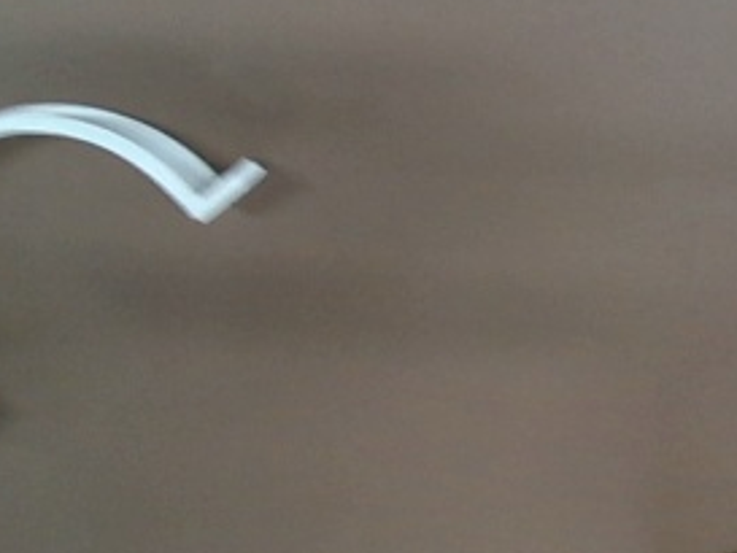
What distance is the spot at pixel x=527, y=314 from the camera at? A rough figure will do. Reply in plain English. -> The camera's distance to the spot at pixel x=527, y=314 comes out to 447 millimeters.
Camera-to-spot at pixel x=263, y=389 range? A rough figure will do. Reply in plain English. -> In camera coordinates, the spot at pixel x=263, y=389 has a depth of 477 millimeters.
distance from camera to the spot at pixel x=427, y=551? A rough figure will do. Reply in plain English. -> The range from the camera to the spot at pixel x=427, y=551 is 490 millimeters.
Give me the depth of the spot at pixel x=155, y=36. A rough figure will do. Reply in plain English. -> By my estimate, the spot at pixel x=155, y=36 is 435 millimeters from the camera.
